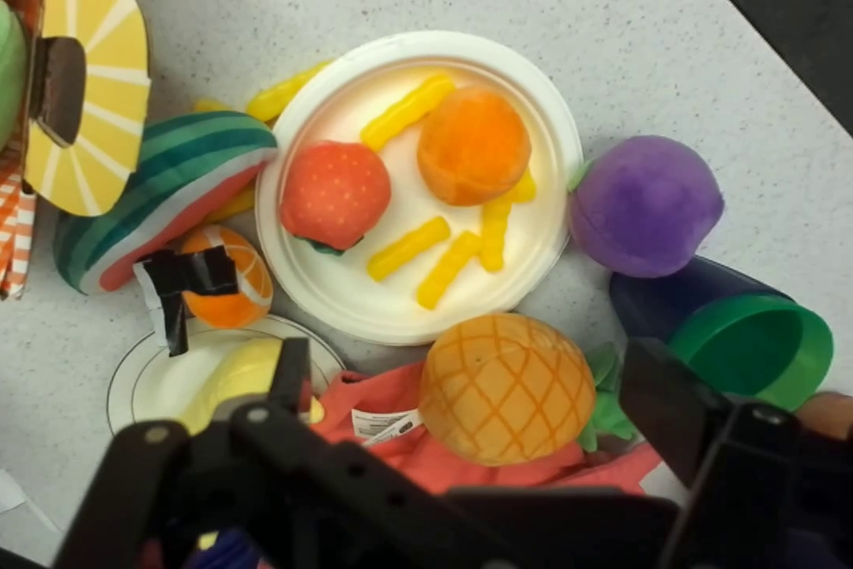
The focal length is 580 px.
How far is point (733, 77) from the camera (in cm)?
31.2
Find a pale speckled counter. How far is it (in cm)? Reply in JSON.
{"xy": [648, 75], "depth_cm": 30.7}
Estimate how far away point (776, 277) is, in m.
0.380
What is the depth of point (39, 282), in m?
0.333
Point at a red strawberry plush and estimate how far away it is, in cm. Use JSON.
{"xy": [336, 194], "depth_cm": 27.2}
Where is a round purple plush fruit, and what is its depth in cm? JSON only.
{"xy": [645, 205], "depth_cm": 26.8}
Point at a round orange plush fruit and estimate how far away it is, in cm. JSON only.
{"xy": [474, 145], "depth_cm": 25.9}
